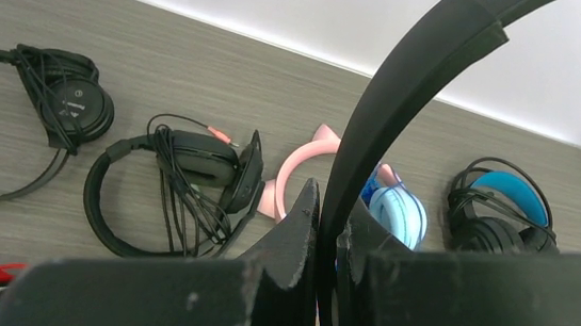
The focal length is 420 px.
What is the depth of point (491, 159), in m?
0.702
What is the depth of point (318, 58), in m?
0.683
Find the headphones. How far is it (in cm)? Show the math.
Pixel: (76, 111)
Endpoints: (56, 49), (56, 174)
Span in the image = 174 - 49 = 125 px
Physical span ≈ 13.4 cm
Depth = focal length · physical span / span in the image = 420 · 13.4 / 125 = 45.0 cm
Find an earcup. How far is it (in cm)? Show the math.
Pixel: (490, 234)
Endpoints: (451, 235), (518, 235)
Span in the image = 518 - 451 = 67 px
Physical span ≈ 9.1 cm
Depth = focal length · physical span / span in the image = 420 · 9.1 / 67 = 57.0 cm
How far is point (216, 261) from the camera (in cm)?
3.4
